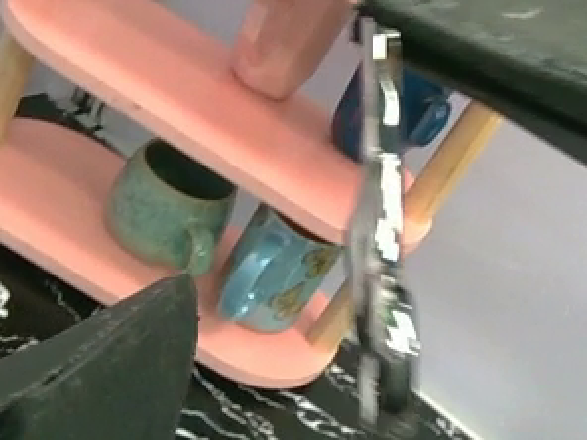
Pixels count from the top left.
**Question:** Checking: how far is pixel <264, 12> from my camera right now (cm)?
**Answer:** roughly 63.3 cm

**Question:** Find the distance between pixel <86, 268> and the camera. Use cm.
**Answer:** roughly 67.6 cm

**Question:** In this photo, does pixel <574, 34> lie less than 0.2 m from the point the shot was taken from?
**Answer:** yes

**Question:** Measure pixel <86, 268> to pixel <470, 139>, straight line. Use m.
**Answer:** roughly 0.336 m

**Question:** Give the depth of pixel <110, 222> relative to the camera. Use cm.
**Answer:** roughly 71.9 cm

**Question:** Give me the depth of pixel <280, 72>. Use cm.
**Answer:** roughly 66.9 cm

